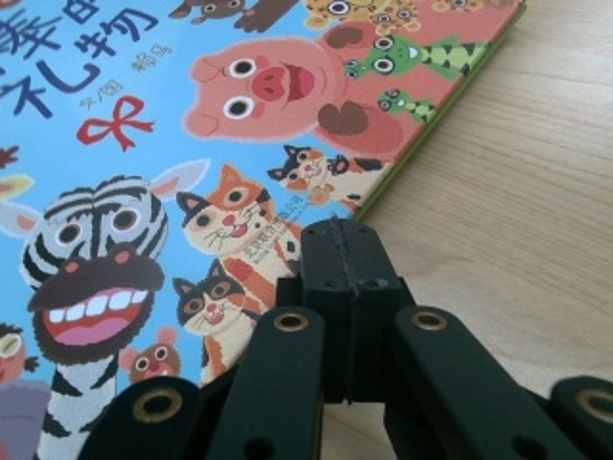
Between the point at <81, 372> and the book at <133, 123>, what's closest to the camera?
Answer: The closer one is the point at <81, 372>.
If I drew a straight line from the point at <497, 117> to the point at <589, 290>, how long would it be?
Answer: It's about 64 millimetres.
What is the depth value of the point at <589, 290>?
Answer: The point at <589, 290> sits about 111 millimetres away.
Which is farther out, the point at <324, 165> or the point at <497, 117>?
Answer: My answer is the point at <497, 117>.
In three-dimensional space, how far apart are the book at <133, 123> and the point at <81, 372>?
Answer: Straight line: 81 millimetres.
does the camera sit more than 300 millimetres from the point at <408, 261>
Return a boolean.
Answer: false
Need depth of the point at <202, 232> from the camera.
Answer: Roughly 105 millimetres.
